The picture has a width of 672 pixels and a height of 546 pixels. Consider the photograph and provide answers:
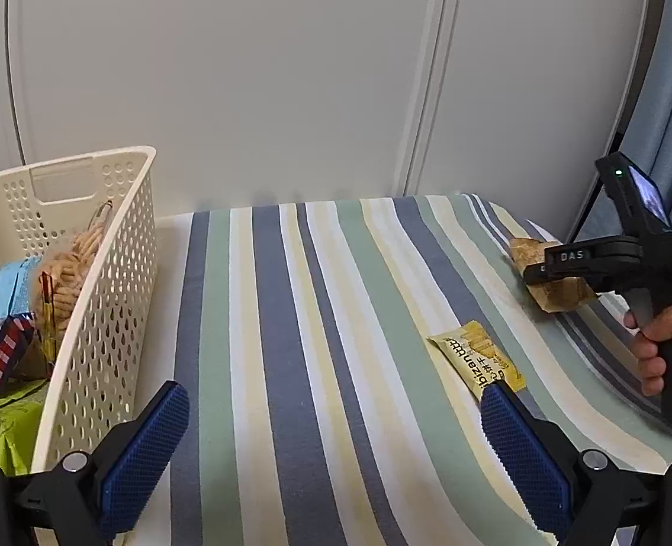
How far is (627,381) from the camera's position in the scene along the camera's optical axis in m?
0.254

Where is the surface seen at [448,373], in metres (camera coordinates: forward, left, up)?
(0.251, -0.082, -0.073)

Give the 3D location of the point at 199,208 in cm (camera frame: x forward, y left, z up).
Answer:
(36.5, 14.5, 6.9)

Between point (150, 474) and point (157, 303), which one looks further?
point (157, 303)

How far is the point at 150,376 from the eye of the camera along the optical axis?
21.4 centimetres

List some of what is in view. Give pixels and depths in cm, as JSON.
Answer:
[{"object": "cream perforated basket", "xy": [123, 262], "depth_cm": 18.7}, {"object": "yellow snack packet", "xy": [475, 360], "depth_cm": 24.5}]

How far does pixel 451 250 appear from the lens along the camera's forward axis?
37.7 centimetres

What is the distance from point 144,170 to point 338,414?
207 millimetres

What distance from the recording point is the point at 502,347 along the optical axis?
0.276 metres

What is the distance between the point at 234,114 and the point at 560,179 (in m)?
0.519

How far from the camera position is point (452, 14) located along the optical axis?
1.011ft

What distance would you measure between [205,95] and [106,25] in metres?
0.124

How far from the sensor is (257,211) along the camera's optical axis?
14.98 inches

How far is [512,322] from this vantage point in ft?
0.991

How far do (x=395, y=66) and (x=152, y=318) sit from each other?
0.334 meters

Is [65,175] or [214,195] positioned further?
[214,195]

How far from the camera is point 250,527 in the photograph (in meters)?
0.153

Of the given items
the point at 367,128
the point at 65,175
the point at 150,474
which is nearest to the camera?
the point at 150,474
